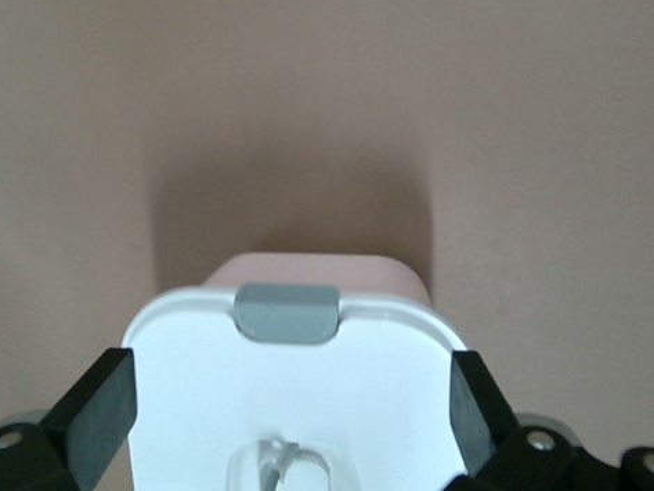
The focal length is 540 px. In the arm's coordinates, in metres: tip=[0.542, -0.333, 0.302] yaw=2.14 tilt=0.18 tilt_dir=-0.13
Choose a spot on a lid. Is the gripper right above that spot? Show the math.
Lid: pixel (324, 408)
Going straight down, the gripper lands at: (354, 169)
Gap right in the picture ≈ -0.012 m
Gap up in the picture ≈ -0.126 m
Picture right, in the arm's axes = (cos(yaw), sin(yaw)) = (cos(2.14), sin(2.14)) = (-0.539, 0.842)
Picture up, in the arm's axes = (-sin(yaw), cos(yaw)) = (-0.842, -0.539)
Move = gap right * picture right + gap up * picture up = -0.012 * (-0.539, 0.842) + (-0.126) * (-0.842, -0.539) = (0.113, 0.058) m
Target = tip + move = (0.542, -0.333) + (0.113, 0.058) = (0.655, -0.275) m
Distance to move = sqrt(0.113^2 + 0.058^2) = 0.127 m
Lined up (within 0.02 m)? 0.127 >= 0.02, so no
